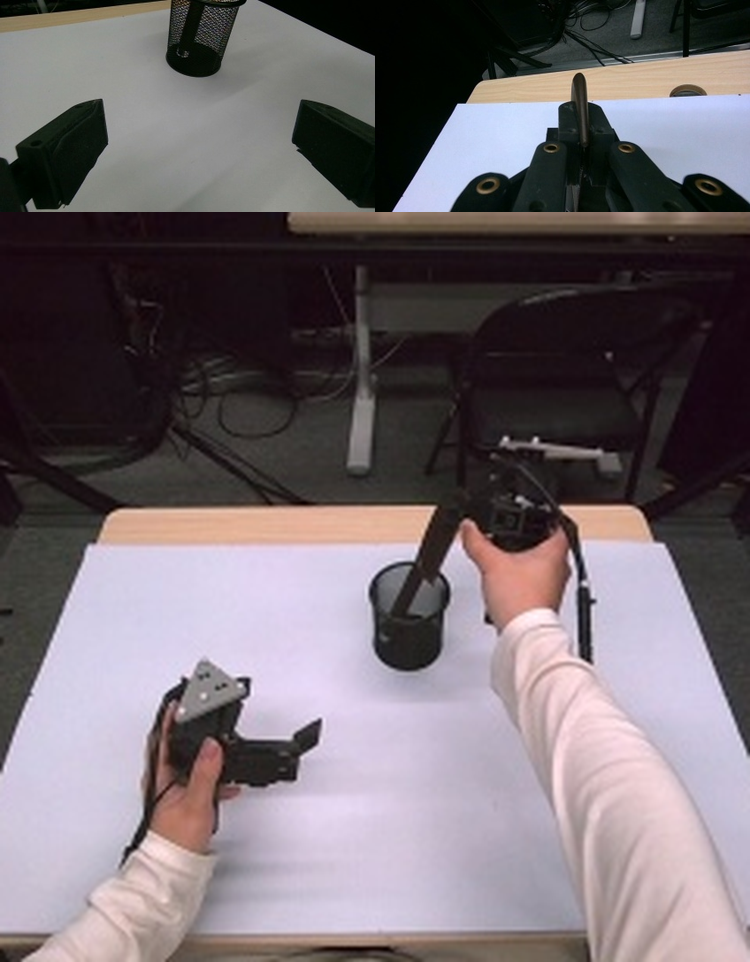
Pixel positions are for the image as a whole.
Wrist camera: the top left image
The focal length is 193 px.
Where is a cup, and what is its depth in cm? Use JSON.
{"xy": [201, 37], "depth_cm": 22.3}
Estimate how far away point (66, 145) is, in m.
0.062
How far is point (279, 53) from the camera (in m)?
0.347
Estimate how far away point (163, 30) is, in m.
0.341
